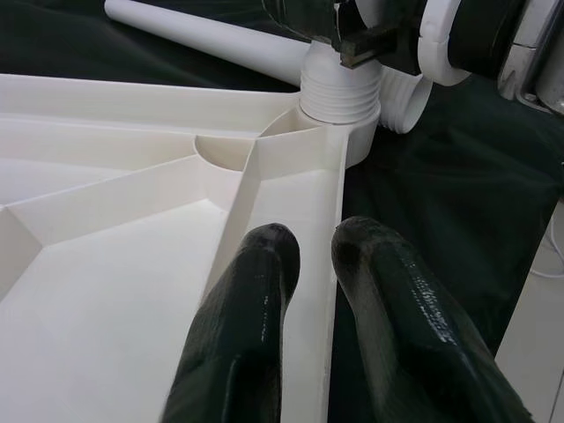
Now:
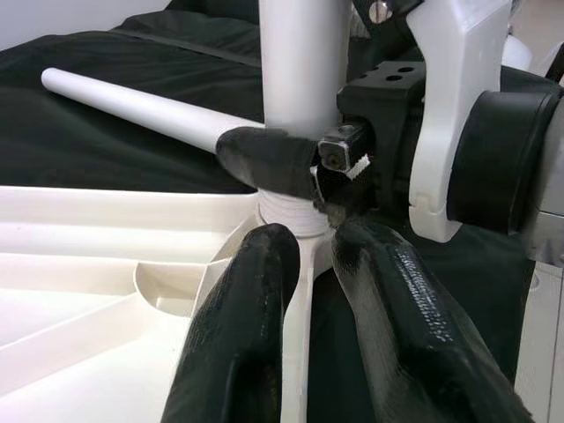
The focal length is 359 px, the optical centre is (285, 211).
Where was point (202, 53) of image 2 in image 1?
out of view
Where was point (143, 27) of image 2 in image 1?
out of view
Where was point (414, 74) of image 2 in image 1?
out of view
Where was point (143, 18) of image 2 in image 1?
out of view
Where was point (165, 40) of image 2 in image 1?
out of view
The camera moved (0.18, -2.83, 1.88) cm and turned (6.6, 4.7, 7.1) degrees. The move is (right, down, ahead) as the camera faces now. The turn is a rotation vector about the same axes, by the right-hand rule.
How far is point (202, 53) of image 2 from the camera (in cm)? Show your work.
Same point in image 1: out of view, so can't triangulate
Depth ≈ 47.2 cm
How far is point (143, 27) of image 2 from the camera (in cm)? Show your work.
Same point in image 1: out of view, so can't triangulate
Depth ≈ 53.6 cm
